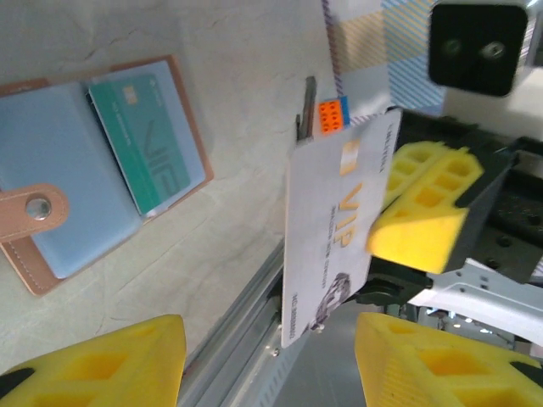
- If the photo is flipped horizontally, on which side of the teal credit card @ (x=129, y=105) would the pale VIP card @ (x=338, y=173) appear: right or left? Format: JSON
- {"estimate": "left"}
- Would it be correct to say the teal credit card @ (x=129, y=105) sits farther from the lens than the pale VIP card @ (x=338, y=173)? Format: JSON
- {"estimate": "yes"}
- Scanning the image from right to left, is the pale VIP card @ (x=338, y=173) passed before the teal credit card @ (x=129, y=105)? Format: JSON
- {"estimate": "yes"}
